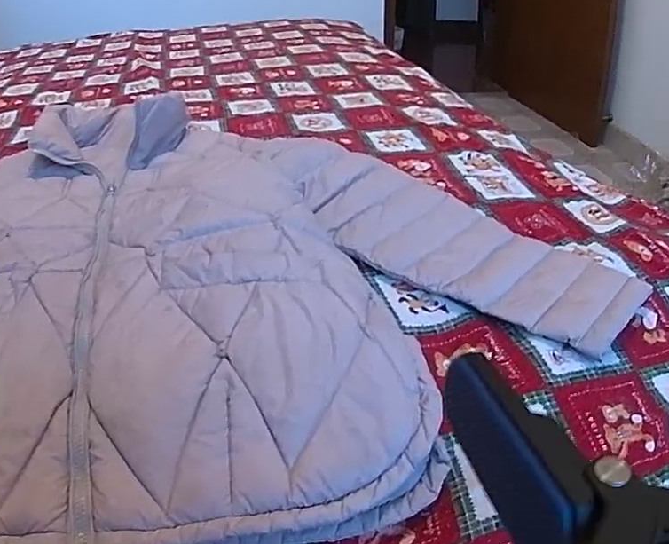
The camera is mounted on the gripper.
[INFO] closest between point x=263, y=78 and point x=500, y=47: Point x=263, y=78
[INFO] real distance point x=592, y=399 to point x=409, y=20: 166.3 inches
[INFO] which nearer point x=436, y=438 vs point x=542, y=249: Point x=436, y=438
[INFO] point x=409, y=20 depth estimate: 158.4 inches
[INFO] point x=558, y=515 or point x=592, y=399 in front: Point x=558, y=515
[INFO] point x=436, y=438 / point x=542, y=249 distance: 10.1 inches
